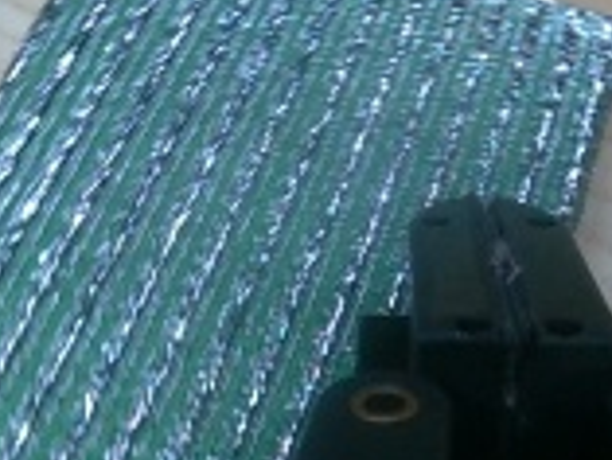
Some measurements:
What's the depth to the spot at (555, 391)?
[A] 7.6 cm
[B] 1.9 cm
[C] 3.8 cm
[A]
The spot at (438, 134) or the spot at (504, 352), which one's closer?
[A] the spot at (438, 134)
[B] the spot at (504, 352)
[B]
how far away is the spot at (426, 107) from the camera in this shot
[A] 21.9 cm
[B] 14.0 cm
[B]
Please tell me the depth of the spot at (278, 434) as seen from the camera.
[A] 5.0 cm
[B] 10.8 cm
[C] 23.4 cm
[B]
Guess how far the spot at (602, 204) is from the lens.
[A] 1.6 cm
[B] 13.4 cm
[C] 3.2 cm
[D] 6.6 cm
[B]
